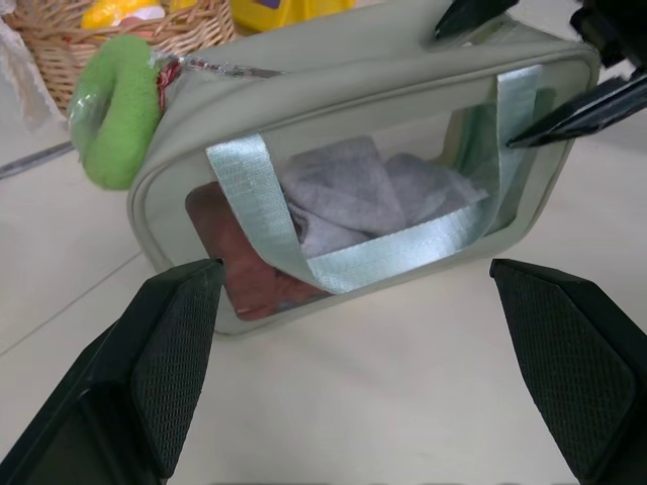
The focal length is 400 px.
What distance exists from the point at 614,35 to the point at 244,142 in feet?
0.616

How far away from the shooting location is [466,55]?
18.6 cm

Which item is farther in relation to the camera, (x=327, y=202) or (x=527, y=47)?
(x=327, y=202)

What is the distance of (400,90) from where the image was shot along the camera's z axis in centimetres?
18.0

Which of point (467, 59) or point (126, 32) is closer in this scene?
point (467, 59)

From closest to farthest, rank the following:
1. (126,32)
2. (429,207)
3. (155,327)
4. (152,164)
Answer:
(155,327), (152,164), (429,207), (126,32)

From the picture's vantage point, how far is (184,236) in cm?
20.1

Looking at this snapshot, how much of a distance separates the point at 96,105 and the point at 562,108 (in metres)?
0.231

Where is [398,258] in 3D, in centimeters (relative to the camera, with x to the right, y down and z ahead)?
(4.5, 0.9, 23.9)

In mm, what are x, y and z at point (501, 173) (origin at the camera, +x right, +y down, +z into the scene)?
(100, -40, 224)

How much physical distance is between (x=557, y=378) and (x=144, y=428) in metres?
0.073

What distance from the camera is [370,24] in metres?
0.222

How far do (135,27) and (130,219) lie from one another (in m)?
0.235

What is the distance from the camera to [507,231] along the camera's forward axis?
0.284 metres

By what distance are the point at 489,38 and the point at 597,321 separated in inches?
7.94

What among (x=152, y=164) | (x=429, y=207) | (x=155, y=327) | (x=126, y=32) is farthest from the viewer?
(x=126, y=32)

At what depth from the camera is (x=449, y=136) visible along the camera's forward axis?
259mm

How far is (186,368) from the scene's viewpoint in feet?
0.250

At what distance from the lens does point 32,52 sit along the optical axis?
34.7 centimetres

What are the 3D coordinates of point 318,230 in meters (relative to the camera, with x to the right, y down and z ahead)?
(-0.003, -0.008, 0.259)

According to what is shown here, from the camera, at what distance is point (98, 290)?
29.8 cm
